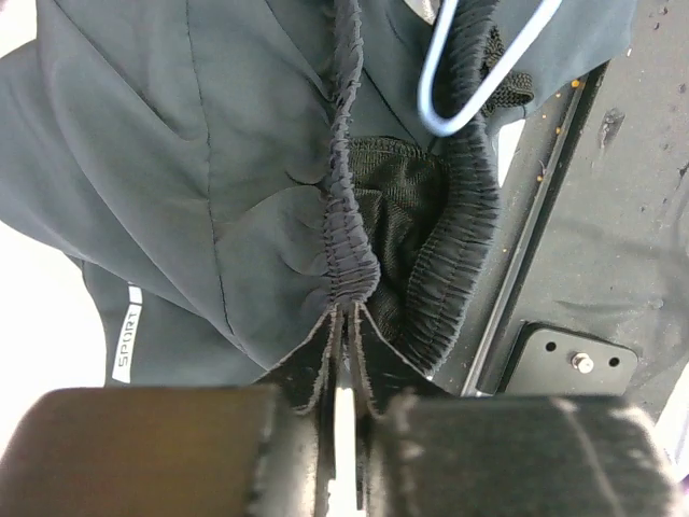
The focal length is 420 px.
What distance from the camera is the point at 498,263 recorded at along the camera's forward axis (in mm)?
239

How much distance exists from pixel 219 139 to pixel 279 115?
2.7 centimetres

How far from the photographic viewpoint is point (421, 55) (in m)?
0.181

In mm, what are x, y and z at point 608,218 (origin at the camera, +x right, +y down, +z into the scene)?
(141, -23, 228)

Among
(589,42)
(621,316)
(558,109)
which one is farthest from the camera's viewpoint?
(621,316)

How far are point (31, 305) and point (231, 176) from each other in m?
0.154

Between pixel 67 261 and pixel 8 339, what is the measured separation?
0.205 ft

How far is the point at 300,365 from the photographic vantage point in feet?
0.295

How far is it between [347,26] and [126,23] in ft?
0.273

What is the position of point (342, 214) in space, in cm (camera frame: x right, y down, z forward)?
(-0.3, -1.7, 15.8)

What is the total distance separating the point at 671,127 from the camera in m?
0.216

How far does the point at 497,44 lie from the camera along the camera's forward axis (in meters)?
0.170

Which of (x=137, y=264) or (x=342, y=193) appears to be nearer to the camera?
(x=342, y=193)

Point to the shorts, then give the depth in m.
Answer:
(216, 162), 0.177 m

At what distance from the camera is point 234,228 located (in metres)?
0.179

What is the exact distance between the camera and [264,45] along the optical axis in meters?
0.166

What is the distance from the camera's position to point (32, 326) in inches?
9.40

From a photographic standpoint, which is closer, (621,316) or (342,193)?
(342,193)
